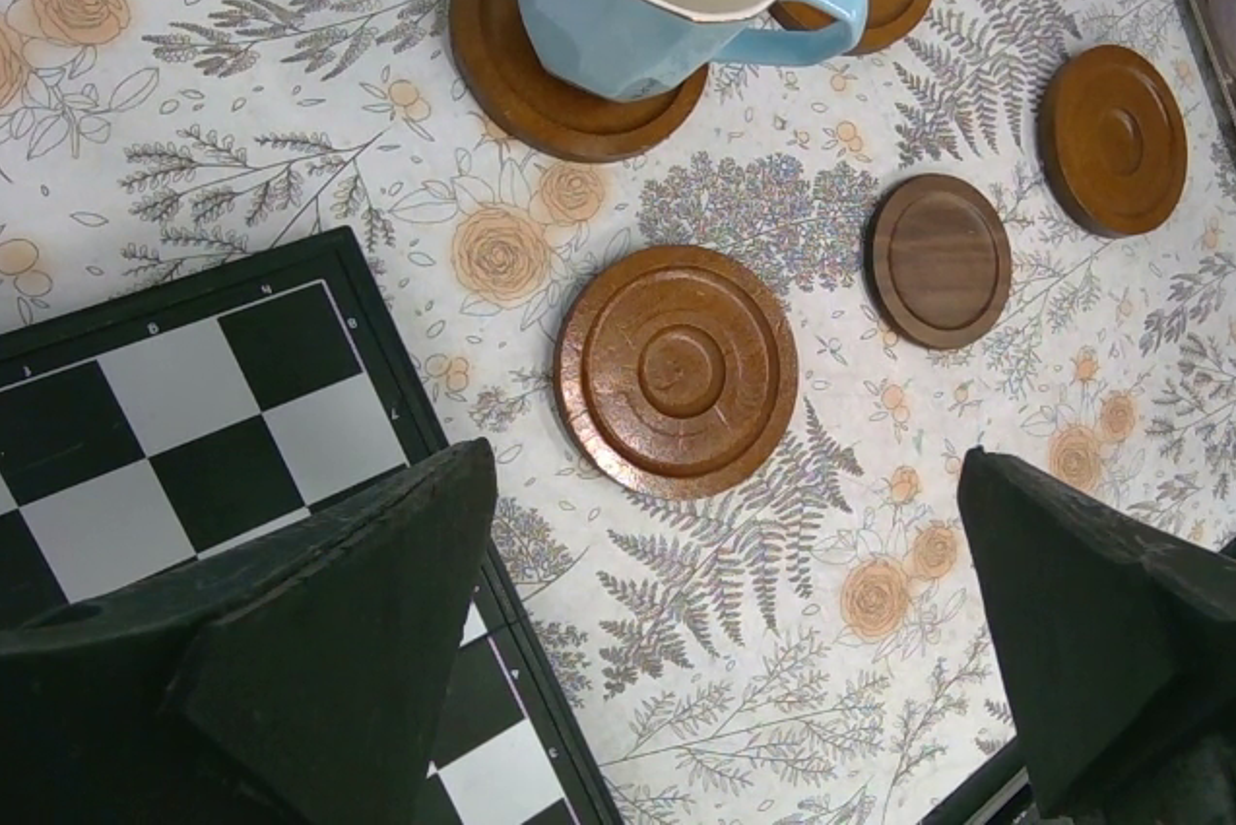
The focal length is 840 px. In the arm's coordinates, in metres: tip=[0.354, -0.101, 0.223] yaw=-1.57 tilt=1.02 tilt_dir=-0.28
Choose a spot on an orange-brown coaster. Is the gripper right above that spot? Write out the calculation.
Orange-brown coaster: pixel (581, 127)
Where the gripper would land: (523, 453)
Offset right in the picture ≈ 0.017 m
Offset up in the picture ≈ 0.135 m
Picture right, in the arm's axes = (cos(yaw), sin(yaw)) = (cos(-1.57), sin(-1.57)) = (0.001, -1.000)
Picture up, in the arm's axes = (-sin(yaw), cos(yaw)) = (1.000, 0.001)
Move = offset right × picture right + offset up × picture up = 0.017 × (0.001, -1.000) + 0.135 × (1.000, 0.001) = (0.135, -0.017) m
Target = tip + move = (0.354, -0.101) + (0.135, -0.017) = (0.489, -0.118) m
Distance to move = √(0.135² + (-0.017)²) = 0.136 m
Lined up (within 0.02 m)? 0.136 ≥ 0.02, so no
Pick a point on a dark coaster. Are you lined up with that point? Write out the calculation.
Dark coaster: pixel (678, 367)
Where the gripper would land: (523, 453)
Offset right in the picture ≈ 0.064 m
Offset up in the picture ≈ 0.037 m
Picture right, in the arm's axes = (cos(yaw), sin(yaw)) = (cos(-1.57), sin(-1.57)) = (0.001, -1.000)
Picture up, in the arm's axes = (-sin(yaw), cos(yaw)) = (1.000, 0.001)
Move = offset right × picture right + offset up × picture up = 0.064 × (0.001, -1.000) + 0.037 × (1.000, 0.001) = (0.037, -0.064) m
Target = tip + move = (0.354, -0.101) + (0.037, -0.064) = (0.391, -0.165) m
Distance to move = √(0.037² + (-0.064)²) = 0.074 m
Lined up (within 0.02 m)? 0.074 ≥ 0.02, so no
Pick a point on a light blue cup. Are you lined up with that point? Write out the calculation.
Light blue cup: pixel (619, 33)
Where the gripper would land: (523, 453)
Offset right in the picture ≈ 0.009 m
Offset up in the picture ≈ 0.135 m
Picture right, in the arm's axes = (cos(yaw), sin(yaw)) = (cos(-1.57), sin(-1.57)) = (0.001, -1.000)
Picture up, in the arm's axes = (-sin(yaw), cos(yaw)) = (1.000, 0.001)
Move = offset right × picture right + offset up × picture up = 0.009 × (0.001, -1.000) + 0.135 × (1.000, 0.001) = (0.135, -0.009) m
Target = tip + move = (0.354, -0.101) + (0.135, -0.009) = (0.489, -0.110) m
Distance to move = √(0.135² + (-0.009)²) = 0.135 m
Lined up (within 0.02 m)? 0.135 ≥ 0.02, so no
